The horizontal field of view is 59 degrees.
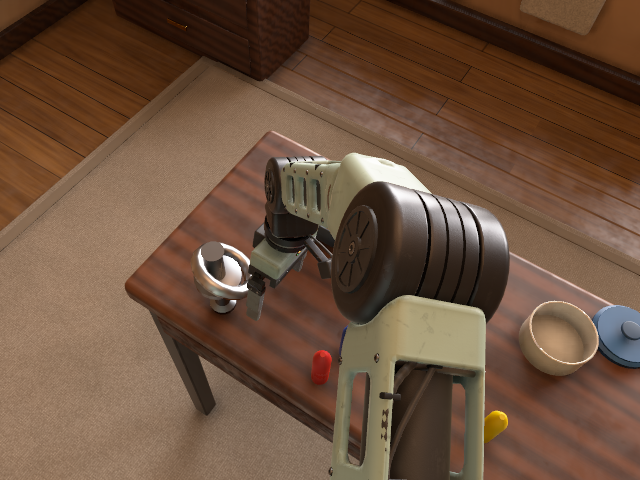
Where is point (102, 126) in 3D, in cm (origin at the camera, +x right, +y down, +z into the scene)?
(-84.4, -44.1, 218.9)

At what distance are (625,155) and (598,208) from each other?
0.322 meters

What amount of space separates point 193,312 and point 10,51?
2022mm

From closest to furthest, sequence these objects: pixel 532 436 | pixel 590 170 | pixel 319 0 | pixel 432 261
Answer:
pixel 432 261 → pixel 532 436 → pixel 590 170 → pixel 319 0

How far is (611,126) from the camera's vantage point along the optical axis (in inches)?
91.57

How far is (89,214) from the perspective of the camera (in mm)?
1942

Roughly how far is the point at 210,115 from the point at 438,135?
0.907 meters

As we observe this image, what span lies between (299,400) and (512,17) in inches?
86.95

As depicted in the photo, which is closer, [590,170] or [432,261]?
[432,261]

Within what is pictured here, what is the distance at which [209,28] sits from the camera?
2.237m

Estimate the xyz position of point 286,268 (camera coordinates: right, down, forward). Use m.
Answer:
(-0.047, 0.040, 0.793)

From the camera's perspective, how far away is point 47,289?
1.783 meters

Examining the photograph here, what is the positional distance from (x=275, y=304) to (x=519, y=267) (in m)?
0.445

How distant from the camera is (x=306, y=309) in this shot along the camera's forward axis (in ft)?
3.133

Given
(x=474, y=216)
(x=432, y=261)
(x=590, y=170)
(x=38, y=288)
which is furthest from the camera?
(x=590, y=170)

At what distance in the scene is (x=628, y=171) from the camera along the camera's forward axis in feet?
7.210

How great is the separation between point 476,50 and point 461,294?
7.963 ft

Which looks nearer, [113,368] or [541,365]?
[541,365]

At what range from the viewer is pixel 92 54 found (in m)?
2.405

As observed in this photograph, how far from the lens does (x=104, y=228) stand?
75.39 inches

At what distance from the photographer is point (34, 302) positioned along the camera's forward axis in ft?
5.763

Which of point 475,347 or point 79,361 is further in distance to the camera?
point 79,361

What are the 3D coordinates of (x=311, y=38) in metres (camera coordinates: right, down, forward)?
(-0.038, -0.905, 2.532)
